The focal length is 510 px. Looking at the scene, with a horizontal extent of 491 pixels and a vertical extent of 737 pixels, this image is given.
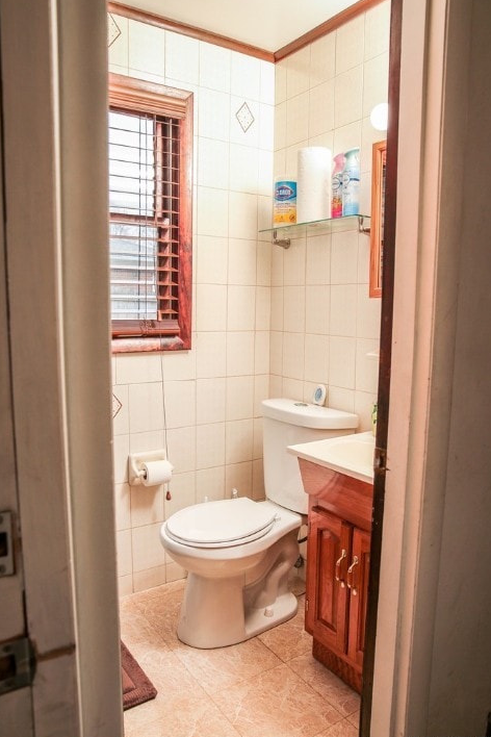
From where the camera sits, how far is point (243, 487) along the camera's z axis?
2.53 metres

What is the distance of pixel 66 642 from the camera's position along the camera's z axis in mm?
574

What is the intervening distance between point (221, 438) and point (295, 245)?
0.96 meters

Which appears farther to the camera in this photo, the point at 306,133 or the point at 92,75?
the point at 306,133

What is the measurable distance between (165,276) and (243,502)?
40.2 inches

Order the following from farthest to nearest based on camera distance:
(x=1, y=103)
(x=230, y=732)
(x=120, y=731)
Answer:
(x=230, y=732) → (x=120, y=731) → (x=1, y=103)

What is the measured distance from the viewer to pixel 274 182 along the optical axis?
7.64ft

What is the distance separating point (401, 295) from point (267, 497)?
1.55 m

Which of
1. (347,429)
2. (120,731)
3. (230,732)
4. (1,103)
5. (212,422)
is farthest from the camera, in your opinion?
(212,422)

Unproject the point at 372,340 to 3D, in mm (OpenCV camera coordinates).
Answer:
(497, -107, 2002)

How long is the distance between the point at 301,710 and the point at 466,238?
1.50 metres

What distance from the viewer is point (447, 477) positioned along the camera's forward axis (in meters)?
0.90

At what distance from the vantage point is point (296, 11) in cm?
201

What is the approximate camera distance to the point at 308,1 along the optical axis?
76.2 inches

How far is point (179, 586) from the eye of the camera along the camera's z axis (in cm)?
235

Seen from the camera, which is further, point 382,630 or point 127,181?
point 127,181

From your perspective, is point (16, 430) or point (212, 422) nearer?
point (16, 430)

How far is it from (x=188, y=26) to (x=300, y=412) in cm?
165

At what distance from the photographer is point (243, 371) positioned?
2477 millimetres

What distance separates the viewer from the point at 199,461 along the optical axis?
2.39m

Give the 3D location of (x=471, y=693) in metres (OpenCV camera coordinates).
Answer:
(0.46, 0.66, 1.04)

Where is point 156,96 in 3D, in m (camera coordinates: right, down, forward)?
(-0.36, -1.11, 2.10)

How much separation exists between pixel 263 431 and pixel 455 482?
1.43m
